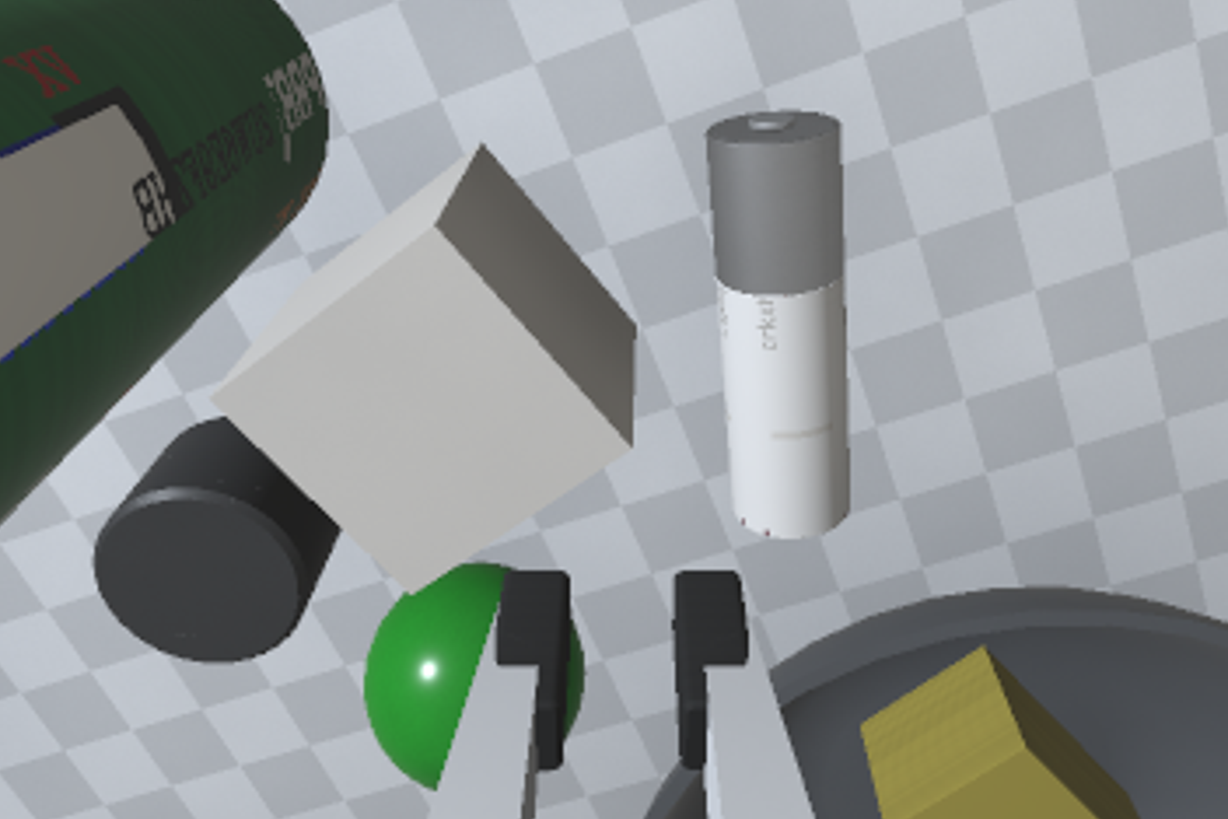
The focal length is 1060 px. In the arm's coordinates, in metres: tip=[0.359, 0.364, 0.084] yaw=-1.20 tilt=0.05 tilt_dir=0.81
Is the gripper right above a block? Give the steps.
Block: at (442, 376)
Spot straight below the gripper: (633, 306)
Offset right in the image ≈ -0.026 m
Offset up in the image ≈ 0.008 m (measured parallel to the ground, though from here the point appears below the landing spot)
Image right, in the arm's axes = (cos(yaw), sin(yaw)) = (cos(-1.20), sin(-1.20)) = (0.362, -0.932)
Image up, in the arm's axes = (-sin(yaw), cos(yaw)) = (0.932, 0.362)
Move = offset right × image right + offset up × image up = -0.026 × (0.362, -0.932) + 0.008 × (0.932, 0.362) = (-0.002, 0.027) m
Target = tip + move = (0.359, 0.364) + (-0.002, 0.027) = (0.357, 0.391) m
Distance to move = √((-0.002)² + 0.027²) = 0.027 m
Lined up (within 0.02 m)? 0.027 ≥ 0.02, so no
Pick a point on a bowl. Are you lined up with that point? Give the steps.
Bowl: at (1159, 719)
Spot straight below the gripper: (633, 306)
Offset right in the image ≈ 0.108 m
Offset up in the image ≈ -0.087 m
Image right, in the arm's axes = (cos(yaw), sin(yaw)) = (cos(-1.20), sin(-1.20)) = (0.362, -0.932)
Image up, in the arm's axes = (-sin(yaw), cos(yaw)) = (0.932, 0.362)
Move = offset right × image right + offset up × image up = 0.108 × (0.362, -0.932) + (-0.087) × (0.932, 0.362) = (-0.042, -0.132) m
Target = tip + move = (0.359, 0.364) + (-0.042, -0.132) = (0.317, 0.232) m
Distance to move = √((-0.042)² + (-0.132)²) = 0.139 m
Lined up (within 0.02 m)? 0.139 ≥ 0.02, so no
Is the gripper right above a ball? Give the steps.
Ball: at (439, 666)
Spot straight below the gripper: (633, 306)
Offset right in the image ≈ -0.032 m
Offset up in the image ≈ -0.051 m
Image right, in the arm's axes = (cos(yaw), sin(yaw)) = (cos(-1.20), sin(-1.20)) = (0.362, -0.932)
Image up, in the arm's axes = (-sin(yaw), cos(yaw)) = (0.932, 0.362)
Move = offset right × image right + offset up × image up = -0.032 × (0.362, -0.932) + (-0.051) × (0.932, 0.362) = (-0.059, 0.011) m
Target = tip + move = (0.359, 0.364) + (-0.059, 0.011) = (0.300, 0.375) m
Distance to move = √((-0.059)² + 0.011²) = 0.060 m
Lined up (within 0.02 m)? 0.060 ≥ 0.02, so no
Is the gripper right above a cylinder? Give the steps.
Cylinder: at (211, 551)
Spot straight below the gripper: (633, 306)
Offset right in the image ≈ -0.070 m
Offset up in the image ≈ -0.034 m
Image right, in the arm's axes = (cos(yaw), sin(yaw)) = (cos(-1.20), sin(-1.20)) = (0.362, -0.932)
Image up, in the arm's axes = (-sin(yaw), cos(yaw)) = (0.932, 0.362)
Move = offset right × image right + offset up × image up = -0.070 × (0.362, -0.932) + (-0.034) × (0.932, 0.362) = (-0.057, 0.053) m
Target = tip + move = (0.359, 0.364) + (-0.057, 0.053) = (0.302, 0.417) m
Distance to move = √((-0.057)² + 0.053²) = 0.078 m
Lined up (within 0.02 m)? 0.078 ≥ 0.02, so no
